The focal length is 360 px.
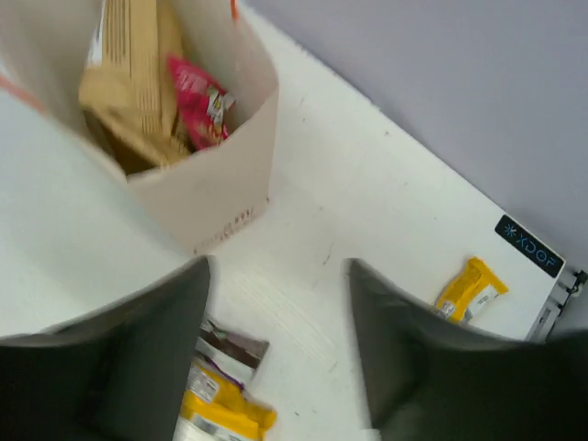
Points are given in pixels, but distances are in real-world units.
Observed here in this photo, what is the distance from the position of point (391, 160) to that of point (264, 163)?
26.9 cm

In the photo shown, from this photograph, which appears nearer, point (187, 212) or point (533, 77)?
point (187, 212)

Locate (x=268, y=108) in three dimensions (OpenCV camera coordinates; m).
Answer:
(-0.017, -0.076, 0.233)

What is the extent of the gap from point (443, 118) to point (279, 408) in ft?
1.39

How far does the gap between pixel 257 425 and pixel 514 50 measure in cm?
47.1

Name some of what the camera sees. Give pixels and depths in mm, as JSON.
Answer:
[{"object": "big tan packet", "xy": [130, 83], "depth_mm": 266}, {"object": "pink packet", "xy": [197, 102], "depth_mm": 282}]

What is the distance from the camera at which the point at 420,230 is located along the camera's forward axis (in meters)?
0.50

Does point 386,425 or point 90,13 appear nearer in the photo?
point 386,425

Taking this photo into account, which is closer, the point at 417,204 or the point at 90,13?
the point at 90,13

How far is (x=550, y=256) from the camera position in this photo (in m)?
0.52

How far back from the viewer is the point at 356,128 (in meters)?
0.53

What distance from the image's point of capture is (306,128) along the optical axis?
0.52 meters

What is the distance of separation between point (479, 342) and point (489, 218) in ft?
1.70

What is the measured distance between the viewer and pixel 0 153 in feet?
1.49

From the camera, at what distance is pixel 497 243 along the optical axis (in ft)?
1.67

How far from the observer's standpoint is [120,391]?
0.227 feet

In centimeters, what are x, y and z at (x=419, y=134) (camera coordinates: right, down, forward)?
(18.5, -13.5, 53.0)

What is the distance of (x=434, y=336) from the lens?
0.07 metres
